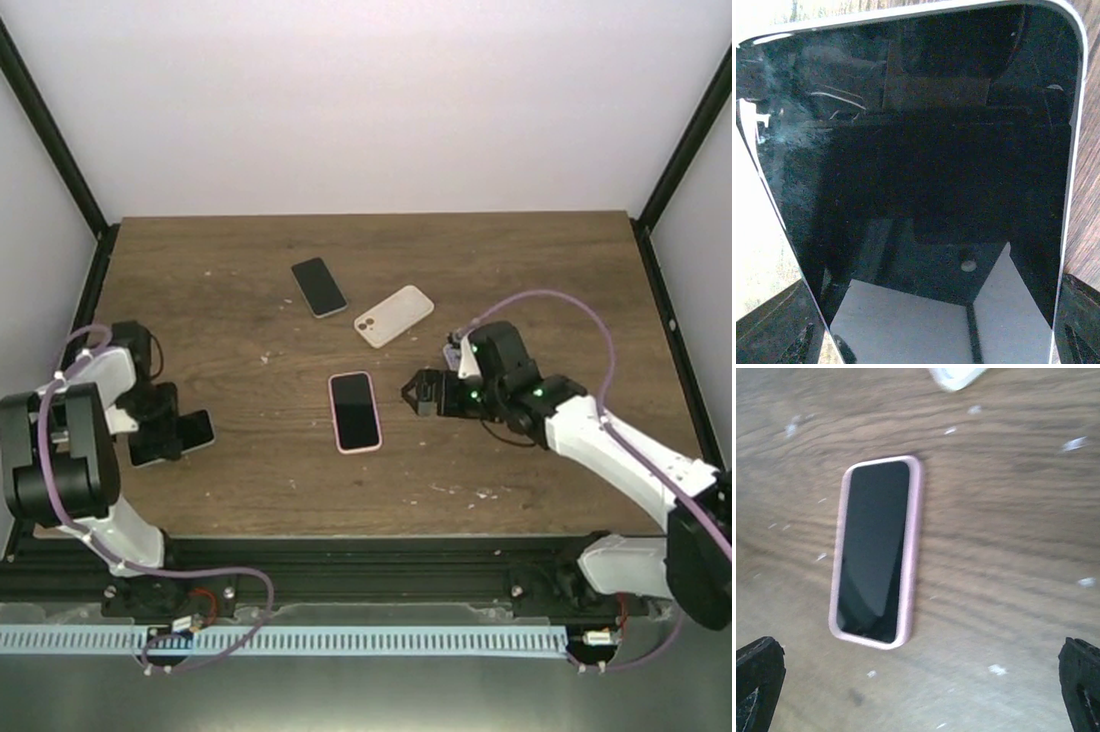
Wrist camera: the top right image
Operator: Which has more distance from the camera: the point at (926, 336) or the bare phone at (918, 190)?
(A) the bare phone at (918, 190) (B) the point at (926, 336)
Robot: (B) the point at (926, 336)
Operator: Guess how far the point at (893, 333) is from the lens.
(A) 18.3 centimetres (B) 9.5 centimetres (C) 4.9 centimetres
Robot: (B) 9.5 centimetres
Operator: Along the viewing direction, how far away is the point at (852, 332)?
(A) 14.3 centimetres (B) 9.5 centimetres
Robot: (B) 9.5 centimetres
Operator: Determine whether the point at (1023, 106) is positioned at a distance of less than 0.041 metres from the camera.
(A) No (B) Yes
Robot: (A) No
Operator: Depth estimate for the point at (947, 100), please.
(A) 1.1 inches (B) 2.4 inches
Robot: (B) 2.4 inches
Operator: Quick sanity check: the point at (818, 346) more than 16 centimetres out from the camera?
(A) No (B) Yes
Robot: (A) No
